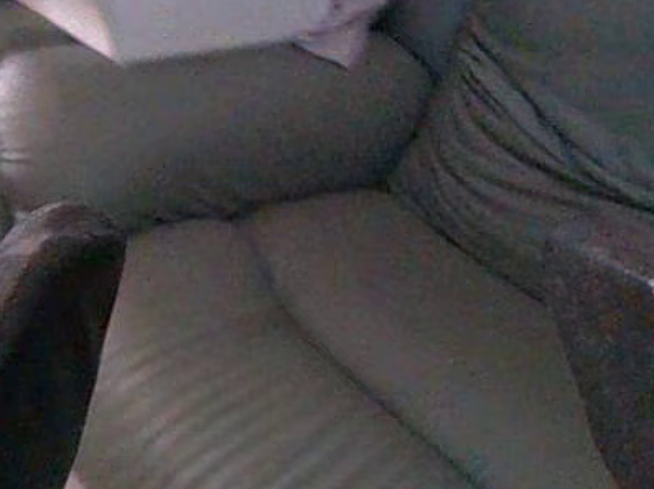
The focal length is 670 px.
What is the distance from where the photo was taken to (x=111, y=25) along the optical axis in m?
0.658

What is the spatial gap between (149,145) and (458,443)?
396mm

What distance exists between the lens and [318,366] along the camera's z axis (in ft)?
1.981

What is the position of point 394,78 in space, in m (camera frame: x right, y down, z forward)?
(0.082, -0.205, 0.818)

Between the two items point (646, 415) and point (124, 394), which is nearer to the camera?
point (646, 415)

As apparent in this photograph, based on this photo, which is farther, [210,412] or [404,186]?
[404,186]

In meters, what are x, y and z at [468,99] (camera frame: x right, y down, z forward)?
(0.155, -0.160, 0.737)

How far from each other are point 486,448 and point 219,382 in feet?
0.756

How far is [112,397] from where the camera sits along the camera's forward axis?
52.1cm

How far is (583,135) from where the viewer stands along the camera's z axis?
678 mm

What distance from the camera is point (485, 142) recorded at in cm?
73.2

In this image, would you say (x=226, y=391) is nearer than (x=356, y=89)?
Yes

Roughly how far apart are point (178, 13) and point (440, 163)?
1.106 feet

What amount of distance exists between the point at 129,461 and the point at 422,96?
54.8cm

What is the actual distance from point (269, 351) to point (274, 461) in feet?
0.383

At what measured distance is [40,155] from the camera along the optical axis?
22.90 inches

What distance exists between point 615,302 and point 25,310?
0.066 metres

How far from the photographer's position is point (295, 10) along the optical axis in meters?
0.817

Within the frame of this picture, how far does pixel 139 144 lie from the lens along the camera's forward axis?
2.108 ft

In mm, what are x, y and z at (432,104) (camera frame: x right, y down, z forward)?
(125, -168, 800)

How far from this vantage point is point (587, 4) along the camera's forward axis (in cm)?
64.2

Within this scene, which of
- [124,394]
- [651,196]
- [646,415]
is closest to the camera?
[646,415]

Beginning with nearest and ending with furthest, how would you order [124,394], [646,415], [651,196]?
[646,415] < [124,394] < [651,196]
